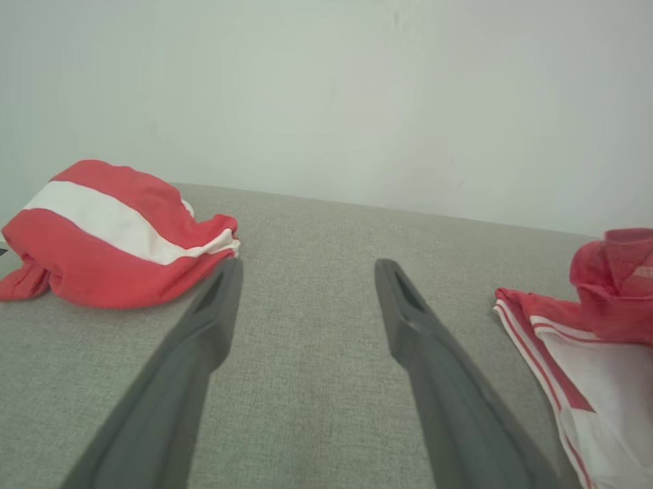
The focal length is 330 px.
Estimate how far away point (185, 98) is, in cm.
58.1
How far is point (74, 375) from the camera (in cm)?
20.3
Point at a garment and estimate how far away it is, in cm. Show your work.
Position in the image: (113, 245)
Edges: (4, 227), (239, 243)
Apparent span = √((239 − 4)² + (243 − 227)²) = 236 px
Actual span ≈ 18.2 cm
Depth = focal length × actual span / apparent span = 330 × 18.2 / 236 = 25.4 cm
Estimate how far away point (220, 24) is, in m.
0.520
